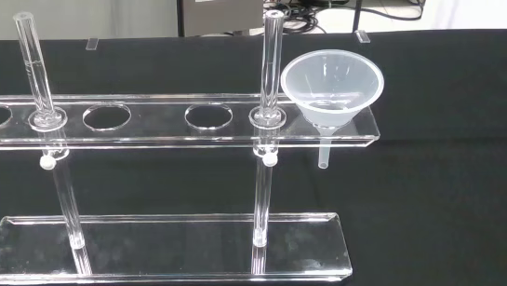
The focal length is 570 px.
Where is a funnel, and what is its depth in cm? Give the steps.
Pixel: (332, 88)
Opposite edges: (285, 69), (352, 119)
Span in the image = √((352 - 285)² + (119 - 69)²) = 84 px
Real span ≈ 7.7 cm
Depth = focal length × real span / span in the image = 570 × 7.7 / 84 = 52.2 cm
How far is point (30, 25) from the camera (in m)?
0.480
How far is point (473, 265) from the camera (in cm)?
64.1
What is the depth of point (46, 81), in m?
0.513
